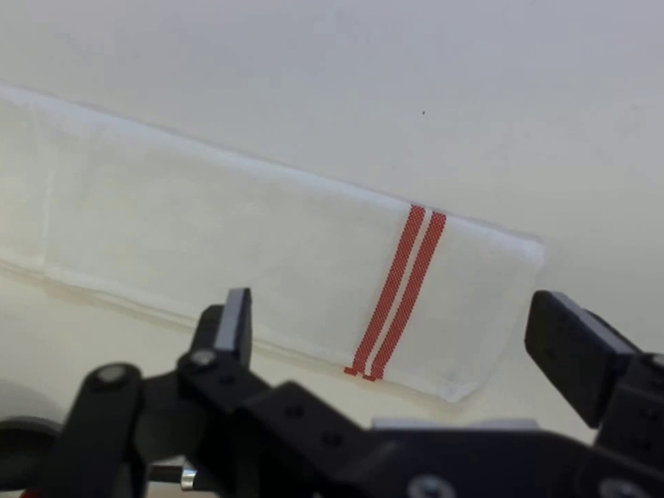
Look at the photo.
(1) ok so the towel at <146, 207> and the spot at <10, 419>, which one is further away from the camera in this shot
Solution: the spot at <10, 419>
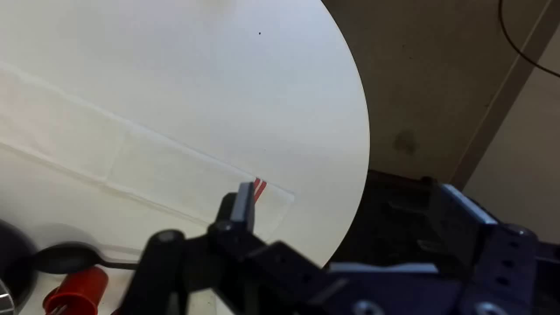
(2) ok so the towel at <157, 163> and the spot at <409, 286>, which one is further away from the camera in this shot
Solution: the towel at <157, 163>
